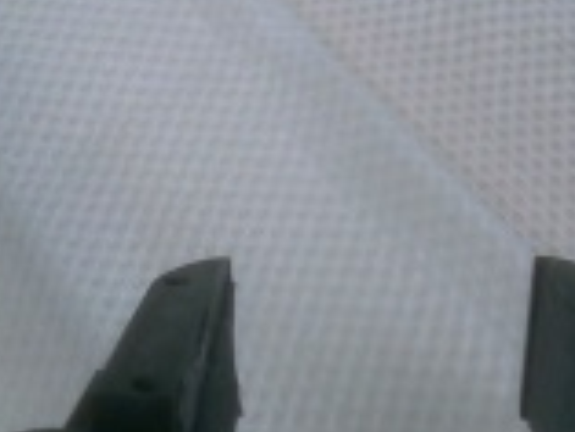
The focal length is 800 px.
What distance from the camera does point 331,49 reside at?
0.194 meters

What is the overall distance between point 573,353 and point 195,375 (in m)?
0.042

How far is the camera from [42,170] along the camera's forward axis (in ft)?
0.609

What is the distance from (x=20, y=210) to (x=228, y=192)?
0.156 ft

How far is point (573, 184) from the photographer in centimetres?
17.9

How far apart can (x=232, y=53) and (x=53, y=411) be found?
0.093m

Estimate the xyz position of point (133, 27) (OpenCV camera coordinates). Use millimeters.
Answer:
(-38, -46, 201)

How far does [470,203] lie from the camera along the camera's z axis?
17.6 centimetres

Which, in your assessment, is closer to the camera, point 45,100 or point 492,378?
point 492,378

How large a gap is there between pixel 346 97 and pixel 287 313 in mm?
54

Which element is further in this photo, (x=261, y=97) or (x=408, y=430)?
(x=261, y=97)

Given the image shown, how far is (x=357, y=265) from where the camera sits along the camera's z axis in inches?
6.80

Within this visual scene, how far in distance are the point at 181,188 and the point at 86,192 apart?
0.85 inches

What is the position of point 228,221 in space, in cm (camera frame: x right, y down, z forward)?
(-1.3, 0.1, 17.9)

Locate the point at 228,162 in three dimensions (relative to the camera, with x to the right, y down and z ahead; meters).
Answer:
(-0.013, -0.012, 0.186)

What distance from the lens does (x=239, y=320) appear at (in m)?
0.170

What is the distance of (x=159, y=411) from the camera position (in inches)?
2.82

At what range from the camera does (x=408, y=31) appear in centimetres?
19.6

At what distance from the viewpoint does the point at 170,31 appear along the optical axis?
0.659 feet
